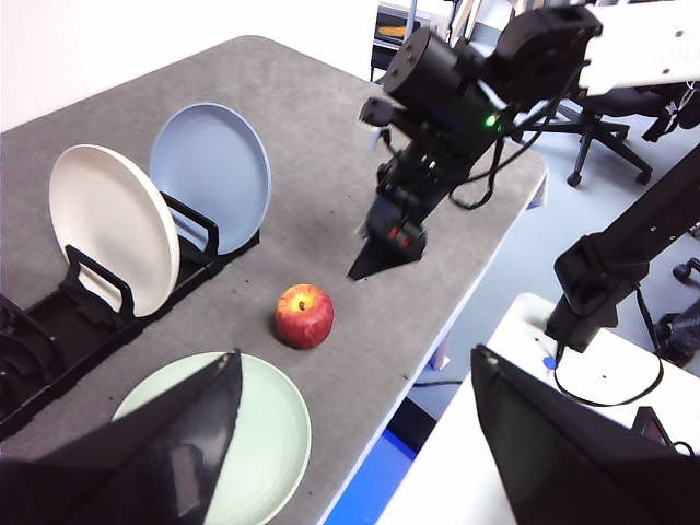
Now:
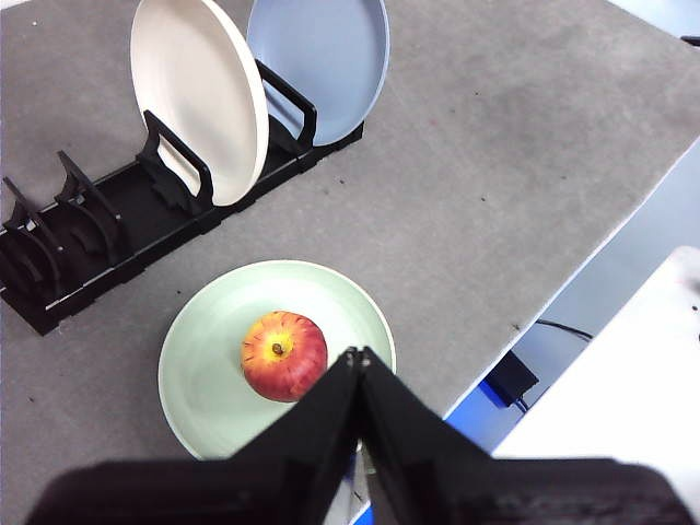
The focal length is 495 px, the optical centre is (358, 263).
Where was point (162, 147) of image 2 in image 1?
[83, 274]
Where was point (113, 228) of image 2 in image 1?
[46, 349]
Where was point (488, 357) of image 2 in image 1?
[387, 405]
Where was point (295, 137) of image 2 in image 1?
[202, 250]
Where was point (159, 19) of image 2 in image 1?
[73, 170]
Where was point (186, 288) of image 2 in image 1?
[117, 393]
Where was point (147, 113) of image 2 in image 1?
[68, 247]
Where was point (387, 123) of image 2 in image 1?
[280, 228]
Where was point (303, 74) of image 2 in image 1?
[203, 199]
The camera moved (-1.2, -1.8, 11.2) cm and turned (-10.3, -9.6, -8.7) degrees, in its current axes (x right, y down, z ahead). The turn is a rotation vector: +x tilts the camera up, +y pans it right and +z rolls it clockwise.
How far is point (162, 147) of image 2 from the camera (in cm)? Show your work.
Match in image 1: (83, 274)
Lens distortion: small
With the camera's turn undone = (83, 274) rotated by (10.3, 9.6, 8.7) degrees = (187, 153)
Disparity in x = 187 - 162 = 25 px
Pixels from centre = 187 - 358 = -171 px
Depth = (focal length · move right - pixels from centre · move ahead) / disparity = (495 · (-1.2) - (-171) · 11.2) / 25 = (-594 - (-1915.2)) / 25 = 1321.2 / 25 = 52.8 cm
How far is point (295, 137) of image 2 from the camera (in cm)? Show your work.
Match in image 1: (202, 250)
Lens distortion: small
With the camera's turn undone = (202, 250) rotated by (10.3, 9.6, 8.7) degrees = (297, 145)
Disparity in y = 145 - 137 = 8 px, too small to triangulate
Estimated depth ≈ 57.4 cm
